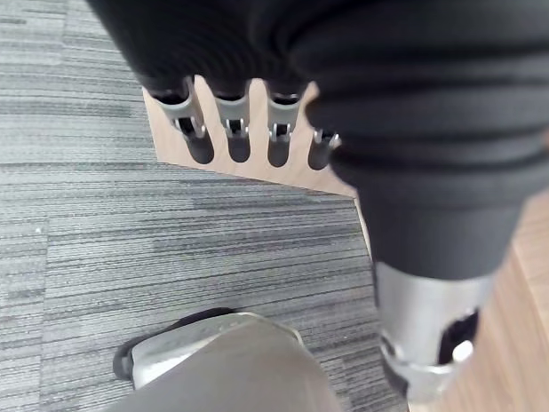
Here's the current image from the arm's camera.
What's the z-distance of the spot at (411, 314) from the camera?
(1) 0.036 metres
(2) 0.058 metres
(2)
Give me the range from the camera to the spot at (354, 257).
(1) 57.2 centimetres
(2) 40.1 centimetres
(1)
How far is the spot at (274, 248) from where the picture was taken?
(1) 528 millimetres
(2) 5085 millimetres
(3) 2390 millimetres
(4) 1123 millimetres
(1)
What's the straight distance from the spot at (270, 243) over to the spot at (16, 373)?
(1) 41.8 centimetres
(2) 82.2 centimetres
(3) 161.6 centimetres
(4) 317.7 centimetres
(1)
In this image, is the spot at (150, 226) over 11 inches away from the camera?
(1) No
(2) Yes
(2)
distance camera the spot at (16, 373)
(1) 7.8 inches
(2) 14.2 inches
(2)
